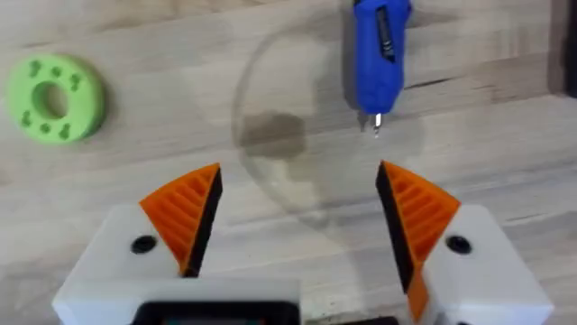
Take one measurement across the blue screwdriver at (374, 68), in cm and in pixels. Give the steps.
Real size: about 4.4 cm
Endpoints: (355, 68), (403, 68)
Apparent size = 403 - 355 = 48 px
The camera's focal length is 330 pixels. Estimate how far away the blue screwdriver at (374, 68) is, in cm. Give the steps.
Distance = focal length * real size / apparent size = 330 * 4.4 / 48 = 30.3 cm
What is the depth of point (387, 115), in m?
0.356
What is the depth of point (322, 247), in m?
0.390
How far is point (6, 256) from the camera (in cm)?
38.7
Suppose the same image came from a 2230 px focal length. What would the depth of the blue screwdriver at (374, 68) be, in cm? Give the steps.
Distance = focal length * real size / apparent size = 2230 * 4.4 / 48 = 204.4 cm
